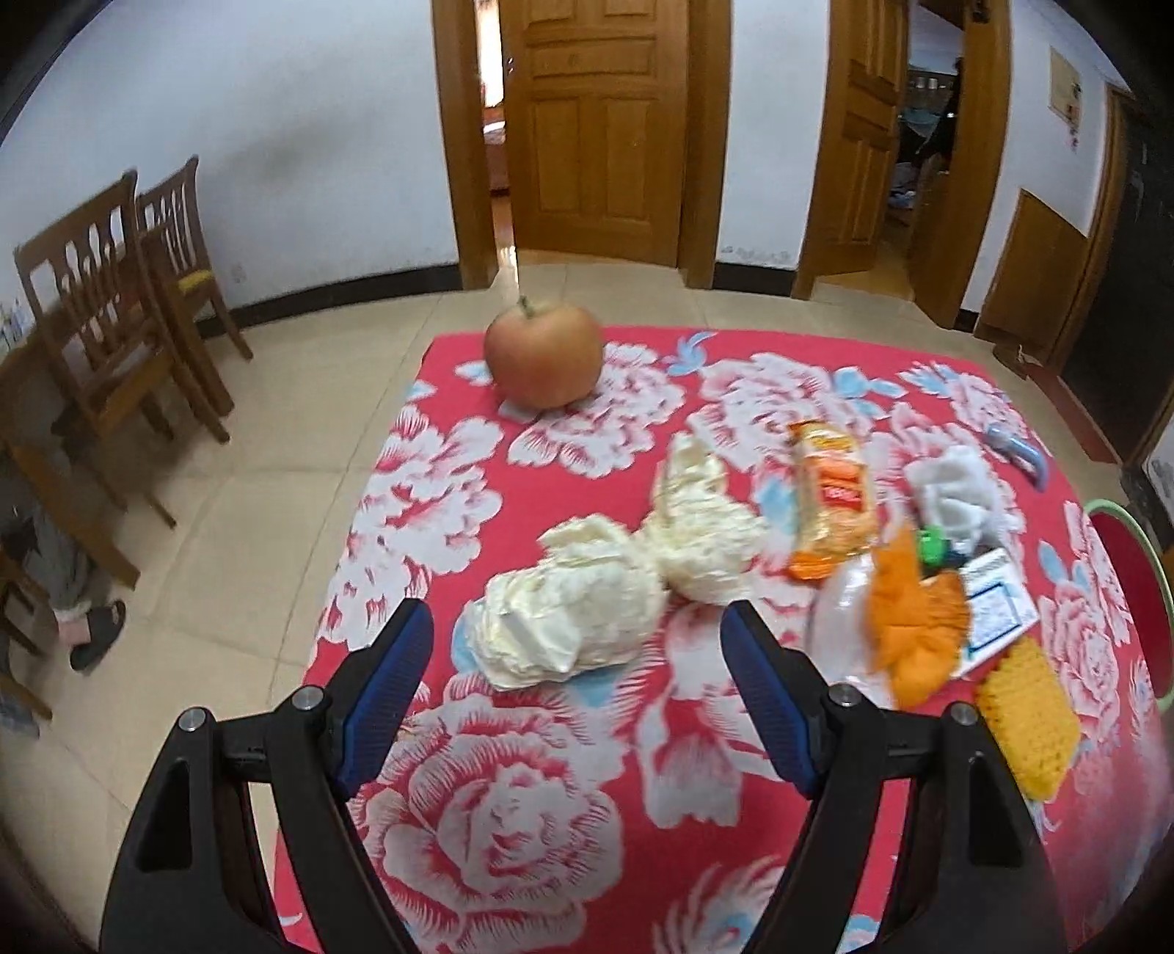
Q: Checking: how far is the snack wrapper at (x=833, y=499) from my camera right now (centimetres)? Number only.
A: 19.2
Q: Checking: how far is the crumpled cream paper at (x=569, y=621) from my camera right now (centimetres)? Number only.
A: 13.1
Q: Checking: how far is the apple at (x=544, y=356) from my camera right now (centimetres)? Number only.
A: 23.4
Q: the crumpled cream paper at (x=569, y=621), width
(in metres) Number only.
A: 0.067
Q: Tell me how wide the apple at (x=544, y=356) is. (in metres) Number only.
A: 0.068
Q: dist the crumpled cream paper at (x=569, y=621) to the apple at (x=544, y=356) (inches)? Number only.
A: 5.9
